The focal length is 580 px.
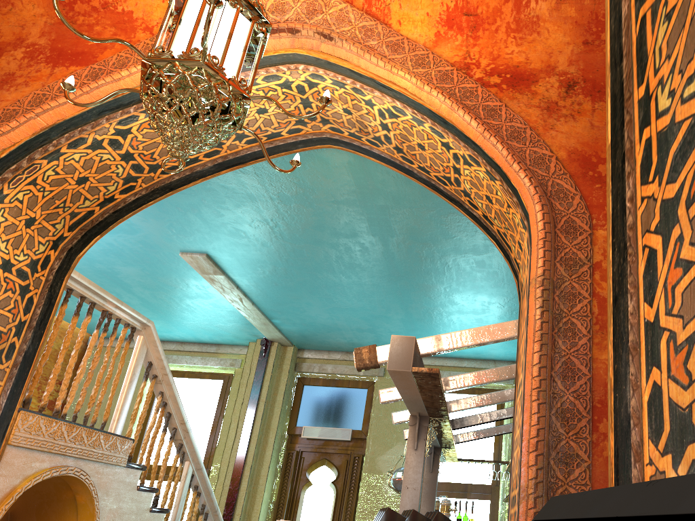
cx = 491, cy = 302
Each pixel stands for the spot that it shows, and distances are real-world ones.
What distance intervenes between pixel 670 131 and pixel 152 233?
7.54 metres

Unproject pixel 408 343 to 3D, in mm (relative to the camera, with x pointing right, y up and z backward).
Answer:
(-555, -297, -4116)

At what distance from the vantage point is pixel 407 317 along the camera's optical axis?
30.2ft

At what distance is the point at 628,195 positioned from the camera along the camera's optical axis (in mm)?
1006

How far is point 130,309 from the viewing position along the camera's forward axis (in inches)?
213

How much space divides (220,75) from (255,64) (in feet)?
0.91

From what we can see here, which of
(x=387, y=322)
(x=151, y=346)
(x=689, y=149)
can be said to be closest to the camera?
(x=689, y=149)

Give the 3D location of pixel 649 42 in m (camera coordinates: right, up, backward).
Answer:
(0.26, 0.42, -0.93)

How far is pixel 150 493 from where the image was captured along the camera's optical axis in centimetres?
596

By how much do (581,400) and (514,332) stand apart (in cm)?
152

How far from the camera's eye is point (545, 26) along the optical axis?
3.97 m

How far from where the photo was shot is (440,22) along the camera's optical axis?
3.98 meters

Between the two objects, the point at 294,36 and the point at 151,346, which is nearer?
the point at 294,36

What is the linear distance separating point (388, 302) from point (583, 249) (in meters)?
5.61

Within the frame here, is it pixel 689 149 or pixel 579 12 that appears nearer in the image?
pixel 689 149

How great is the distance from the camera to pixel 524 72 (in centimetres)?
394

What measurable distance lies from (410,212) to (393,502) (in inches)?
242

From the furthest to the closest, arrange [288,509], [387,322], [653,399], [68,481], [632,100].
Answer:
1. [288,509]
2. [387,322]
3. [68,481]
4. [632,100]
5. [653,399]

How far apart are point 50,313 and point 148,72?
284 centimetres

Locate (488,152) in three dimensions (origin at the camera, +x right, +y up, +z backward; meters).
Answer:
(-0.01, 0.96, -3.71)

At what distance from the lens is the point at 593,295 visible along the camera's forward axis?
3.34 meters

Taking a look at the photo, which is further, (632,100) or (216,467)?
(216,467)

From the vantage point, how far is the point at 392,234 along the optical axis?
6.64 meters
